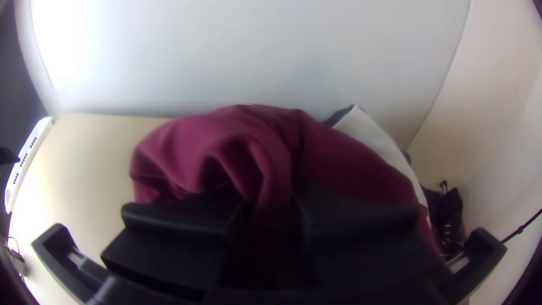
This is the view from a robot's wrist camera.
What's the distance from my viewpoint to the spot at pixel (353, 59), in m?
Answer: Its depth is about 0.422 m.
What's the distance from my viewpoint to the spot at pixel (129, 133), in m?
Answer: Its depth is about 0.409 m.
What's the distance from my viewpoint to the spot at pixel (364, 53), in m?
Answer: Its depth is about 0.406 m.
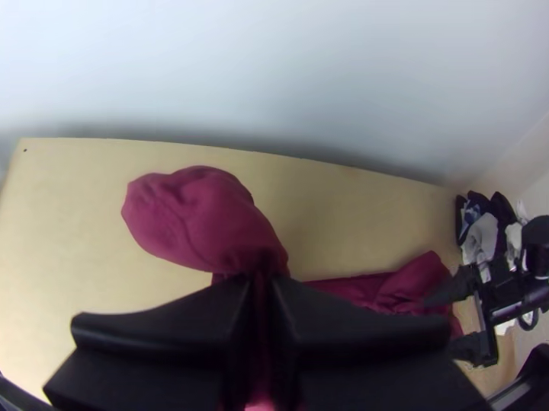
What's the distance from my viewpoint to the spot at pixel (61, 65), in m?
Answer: Its depth is about 0.288 m.
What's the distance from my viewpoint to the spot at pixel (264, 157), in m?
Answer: Its depth is about 0.436 m.
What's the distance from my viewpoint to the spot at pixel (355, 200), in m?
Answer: Its depth is about 0.474 m.
